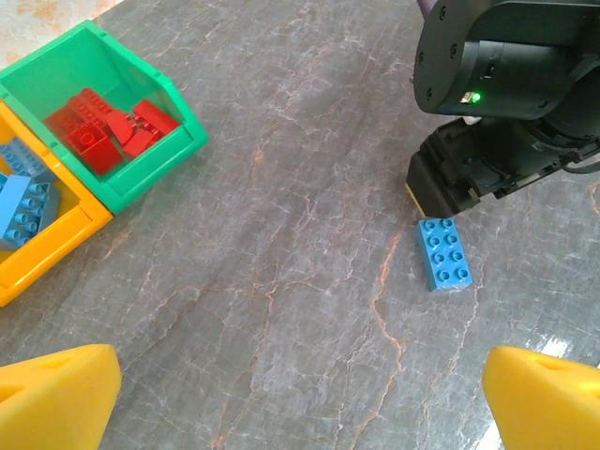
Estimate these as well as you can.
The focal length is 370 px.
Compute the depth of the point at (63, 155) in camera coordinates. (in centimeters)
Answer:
about 31.6 cm
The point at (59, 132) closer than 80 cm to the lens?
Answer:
yes
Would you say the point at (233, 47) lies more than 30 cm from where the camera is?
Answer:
yes
